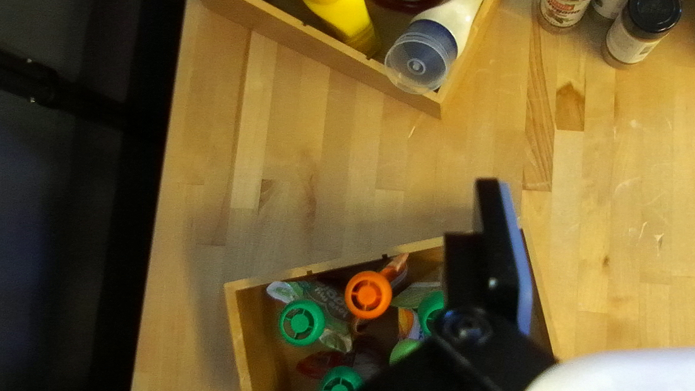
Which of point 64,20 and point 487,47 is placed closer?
point 487,47

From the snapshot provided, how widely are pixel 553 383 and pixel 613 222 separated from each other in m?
0.57

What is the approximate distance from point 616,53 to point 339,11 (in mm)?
261

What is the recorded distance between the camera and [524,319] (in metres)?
0.11

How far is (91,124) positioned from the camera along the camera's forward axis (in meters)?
0.83

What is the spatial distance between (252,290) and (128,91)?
0.46 m

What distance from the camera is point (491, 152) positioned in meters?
0.63

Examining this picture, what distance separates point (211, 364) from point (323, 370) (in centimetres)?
18.3

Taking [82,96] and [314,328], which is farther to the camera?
[82,96]

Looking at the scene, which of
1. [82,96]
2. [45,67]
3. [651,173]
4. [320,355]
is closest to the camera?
[320,355]

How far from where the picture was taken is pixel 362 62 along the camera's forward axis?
57.6 cm

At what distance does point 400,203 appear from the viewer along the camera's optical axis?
63.8 centimetres

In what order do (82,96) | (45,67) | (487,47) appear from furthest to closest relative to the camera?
(82,96) → (45,67) → (487,47)

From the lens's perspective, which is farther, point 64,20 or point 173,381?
point 64,20

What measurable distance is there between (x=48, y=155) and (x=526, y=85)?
517 millimetres

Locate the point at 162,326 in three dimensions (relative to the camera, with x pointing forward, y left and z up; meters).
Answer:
(0.663, 0.173, -0.123)

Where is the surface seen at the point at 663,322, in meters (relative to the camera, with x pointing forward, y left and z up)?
(0.586, -0.288, -0.116)

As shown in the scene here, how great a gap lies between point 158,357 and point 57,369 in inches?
8.29

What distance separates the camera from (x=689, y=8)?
61.0 cm

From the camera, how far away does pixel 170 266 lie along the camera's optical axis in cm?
66.8

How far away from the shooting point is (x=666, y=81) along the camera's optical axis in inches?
23.96

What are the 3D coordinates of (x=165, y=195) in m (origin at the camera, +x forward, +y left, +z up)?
(0.676, 0.176, 0.001)

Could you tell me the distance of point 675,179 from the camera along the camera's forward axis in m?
0.60
